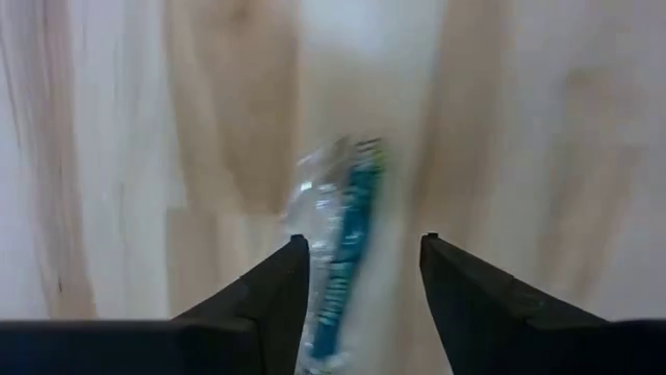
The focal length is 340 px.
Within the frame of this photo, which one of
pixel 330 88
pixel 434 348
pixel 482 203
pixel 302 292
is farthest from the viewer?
pixel 434 348

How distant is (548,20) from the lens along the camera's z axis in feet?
0.371

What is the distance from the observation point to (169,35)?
4.00 inches

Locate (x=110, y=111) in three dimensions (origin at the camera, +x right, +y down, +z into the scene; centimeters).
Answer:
(-7.2, -2.5, 10.6)

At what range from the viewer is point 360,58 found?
0.110 metres

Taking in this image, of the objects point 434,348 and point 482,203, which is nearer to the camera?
point 482,203

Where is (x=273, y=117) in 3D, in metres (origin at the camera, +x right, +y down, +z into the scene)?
(-0.021, -0.025, 0.113)

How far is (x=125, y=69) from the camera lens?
0.103 m

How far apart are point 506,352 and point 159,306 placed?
122 millimetres

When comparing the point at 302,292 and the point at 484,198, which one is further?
the point at 484,198

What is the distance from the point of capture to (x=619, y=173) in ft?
0.444

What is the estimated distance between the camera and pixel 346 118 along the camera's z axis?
11.6cm

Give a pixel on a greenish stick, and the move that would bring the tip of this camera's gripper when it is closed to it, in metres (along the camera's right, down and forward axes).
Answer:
(341,250), offset (-0.008, 0.004, 0.021)

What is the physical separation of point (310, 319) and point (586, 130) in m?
0.131

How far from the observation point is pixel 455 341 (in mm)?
82

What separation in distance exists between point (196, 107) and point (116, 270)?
6.8cm

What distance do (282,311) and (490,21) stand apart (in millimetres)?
110

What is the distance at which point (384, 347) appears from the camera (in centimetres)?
15.0
